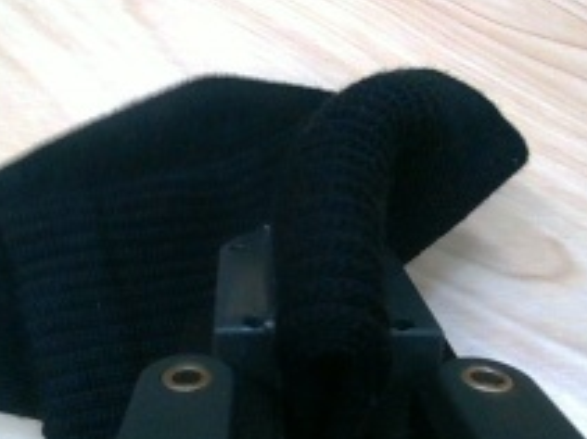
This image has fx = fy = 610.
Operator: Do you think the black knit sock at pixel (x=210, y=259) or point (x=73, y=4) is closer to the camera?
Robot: The black knit sock at pixel (x=210, y=259)
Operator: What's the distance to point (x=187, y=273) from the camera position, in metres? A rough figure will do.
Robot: 0.09m
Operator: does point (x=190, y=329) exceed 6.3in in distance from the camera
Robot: No
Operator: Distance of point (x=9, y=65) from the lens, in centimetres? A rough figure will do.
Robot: 15cm
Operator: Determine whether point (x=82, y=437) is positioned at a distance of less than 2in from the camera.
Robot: No
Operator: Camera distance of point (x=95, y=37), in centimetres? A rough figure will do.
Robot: 16cm
